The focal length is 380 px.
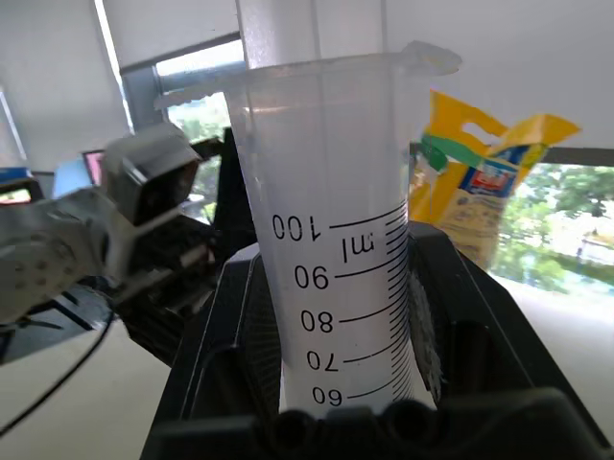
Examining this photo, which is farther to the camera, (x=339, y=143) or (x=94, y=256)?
(x=94, y=256)

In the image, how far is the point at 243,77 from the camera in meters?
0.07

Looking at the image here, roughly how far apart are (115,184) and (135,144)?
0.072 ft

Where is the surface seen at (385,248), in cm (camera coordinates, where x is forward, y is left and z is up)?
(7.6, -1.6, -0.4)

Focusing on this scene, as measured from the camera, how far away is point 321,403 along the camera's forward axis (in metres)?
0.09

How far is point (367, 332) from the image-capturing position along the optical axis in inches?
3.20

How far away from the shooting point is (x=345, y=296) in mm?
77

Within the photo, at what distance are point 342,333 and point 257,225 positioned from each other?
0.096 feet

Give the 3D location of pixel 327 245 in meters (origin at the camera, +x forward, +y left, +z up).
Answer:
(0.073, -0.005, -0.003)

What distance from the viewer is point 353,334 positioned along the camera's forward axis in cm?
8.1

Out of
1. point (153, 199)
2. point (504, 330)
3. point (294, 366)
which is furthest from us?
point (153, 199)

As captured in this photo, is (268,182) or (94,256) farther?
(94,256)

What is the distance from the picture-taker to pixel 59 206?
0.810ft

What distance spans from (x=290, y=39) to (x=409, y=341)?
0.232 feet

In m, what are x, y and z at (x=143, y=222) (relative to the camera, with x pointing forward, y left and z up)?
(0.199, 0.084, 0.003)

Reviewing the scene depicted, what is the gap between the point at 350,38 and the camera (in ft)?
0.22

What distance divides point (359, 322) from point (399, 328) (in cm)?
1.1

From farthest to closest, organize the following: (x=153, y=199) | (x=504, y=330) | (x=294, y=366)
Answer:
(x=153, y=199) > (x=294, y=366) > (x=504, y=330)

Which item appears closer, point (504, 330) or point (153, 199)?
point (504, 330)

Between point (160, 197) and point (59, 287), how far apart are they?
0.11 metres

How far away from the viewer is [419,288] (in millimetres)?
78

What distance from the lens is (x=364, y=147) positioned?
6.9cm
